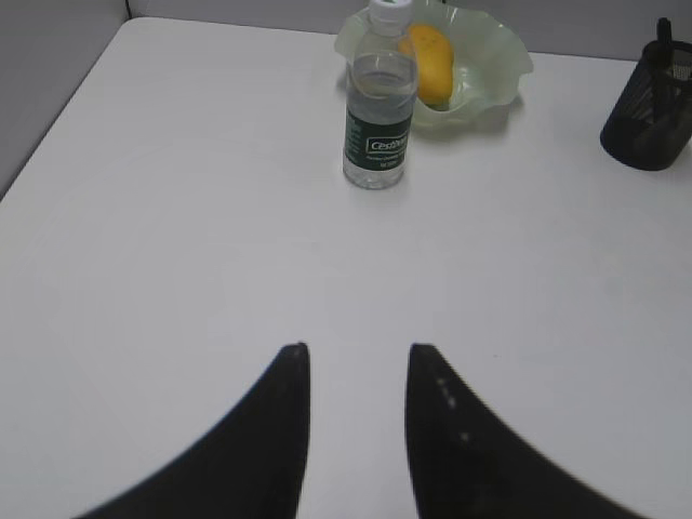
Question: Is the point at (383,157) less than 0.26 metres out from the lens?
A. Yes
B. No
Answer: B.

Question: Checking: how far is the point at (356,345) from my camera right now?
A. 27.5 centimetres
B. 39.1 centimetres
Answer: B.

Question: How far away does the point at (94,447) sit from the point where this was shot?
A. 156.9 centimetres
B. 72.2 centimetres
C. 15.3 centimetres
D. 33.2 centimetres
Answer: D.

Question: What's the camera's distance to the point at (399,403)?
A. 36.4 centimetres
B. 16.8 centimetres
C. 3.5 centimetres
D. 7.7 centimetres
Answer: A.

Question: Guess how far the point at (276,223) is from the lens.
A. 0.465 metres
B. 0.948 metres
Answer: A.

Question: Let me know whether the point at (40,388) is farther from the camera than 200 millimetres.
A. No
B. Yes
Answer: B.

